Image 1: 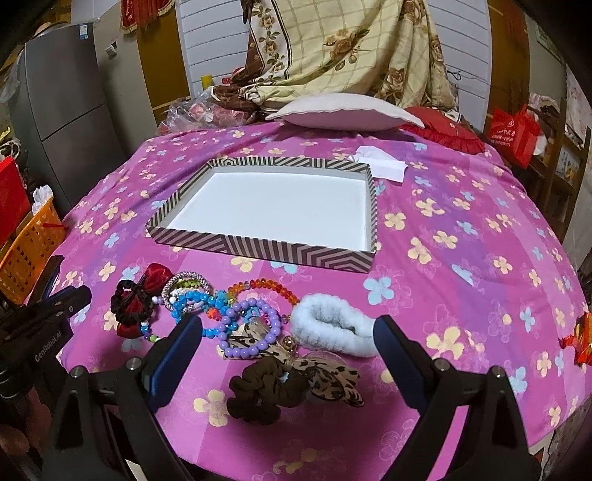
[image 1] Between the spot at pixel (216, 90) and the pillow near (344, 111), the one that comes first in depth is the pillow near (344, 111).
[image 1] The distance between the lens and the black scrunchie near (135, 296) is 23.9 centimeters.
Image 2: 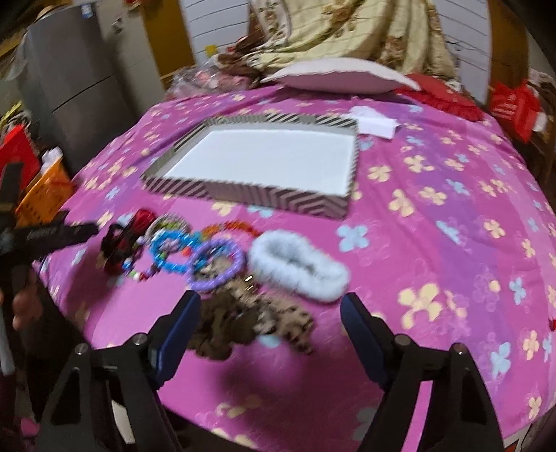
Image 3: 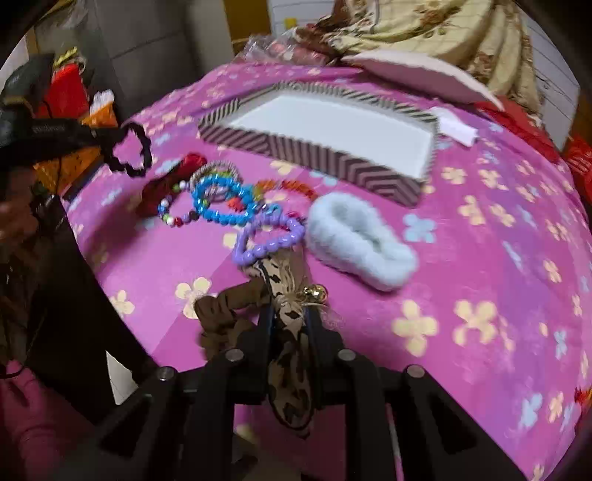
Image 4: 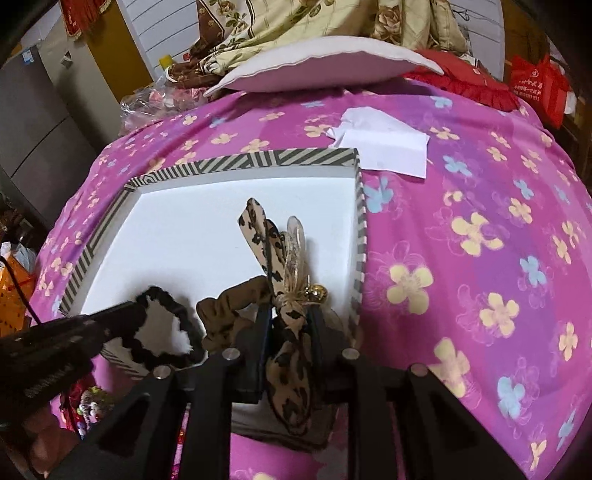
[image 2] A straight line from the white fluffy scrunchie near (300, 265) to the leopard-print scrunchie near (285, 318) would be 4.5 centimeters long.
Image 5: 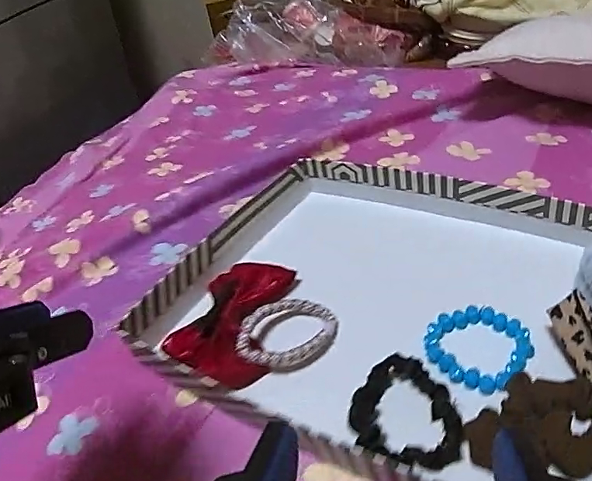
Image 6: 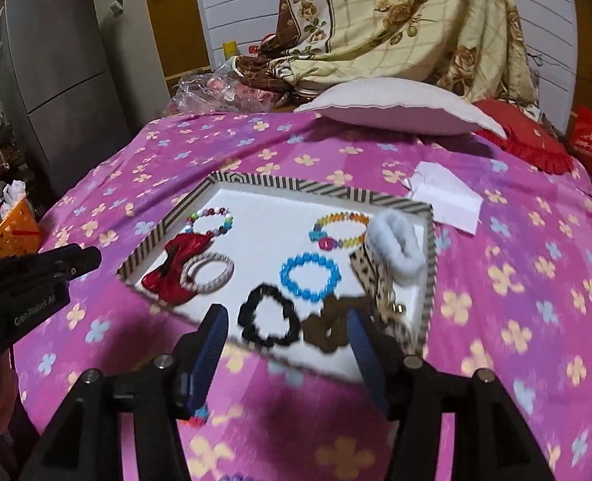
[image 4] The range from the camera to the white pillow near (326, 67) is 28.4 centimeters.
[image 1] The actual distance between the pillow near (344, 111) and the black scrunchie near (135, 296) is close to 59.8 centimeters.
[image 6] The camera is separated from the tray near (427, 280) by 23.4 centimeters.
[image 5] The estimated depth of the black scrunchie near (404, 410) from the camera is 23.5 centimeters.
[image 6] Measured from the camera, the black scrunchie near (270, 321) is 24.3 centimeters away.
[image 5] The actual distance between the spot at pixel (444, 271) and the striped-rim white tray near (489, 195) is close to 7.2 centimeters.
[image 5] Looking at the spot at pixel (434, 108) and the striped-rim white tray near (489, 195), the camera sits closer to the striped-rim white tray near (489, 195).
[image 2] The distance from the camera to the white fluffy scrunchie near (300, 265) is 17.5 centimeters.
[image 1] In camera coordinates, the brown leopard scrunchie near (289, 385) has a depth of 16.2 centimeters.
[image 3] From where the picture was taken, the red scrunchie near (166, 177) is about 24.8 centimeters away.
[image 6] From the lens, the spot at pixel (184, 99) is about 76.7 centimeters away.
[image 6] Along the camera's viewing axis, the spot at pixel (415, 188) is 36.2 centimeters out.
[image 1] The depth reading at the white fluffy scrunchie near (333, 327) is 17.0 centimeters.
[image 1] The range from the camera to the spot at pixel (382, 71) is 68.2 centimeters.
